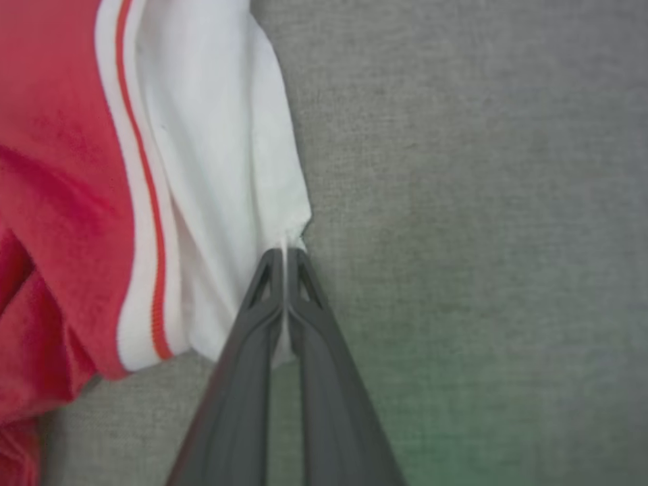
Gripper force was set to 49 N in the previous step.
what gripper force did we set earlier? It was set to 49 N.
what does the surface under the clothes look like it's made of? Woven fabric, by the look of it
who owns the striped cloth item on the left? Can't tell who owns it from the photo.
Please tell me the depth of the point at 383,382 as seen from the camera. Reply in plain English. That's 9.7 centimetres.
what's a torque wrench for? Tightening fasteners to a set torque
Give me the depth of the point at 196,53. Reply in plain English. 10.0 centimetres from the camera.
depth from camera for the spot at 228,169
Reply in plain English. 9.7 centimetres, roughly.
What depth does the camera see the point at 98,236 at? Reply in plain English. Depth: 9.2 centimetres.
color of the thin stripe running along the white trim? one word Red
